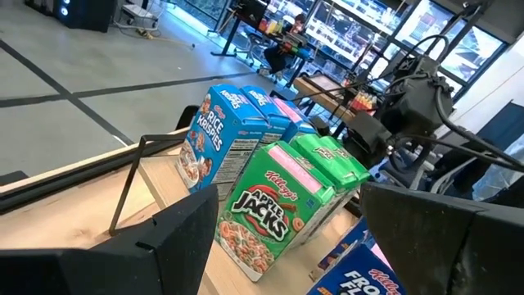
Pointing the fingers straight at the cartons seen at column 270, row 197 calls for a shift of 5 mm to the left and 69 mm down.
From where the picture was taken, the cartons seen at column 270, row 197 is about 244 mm away.
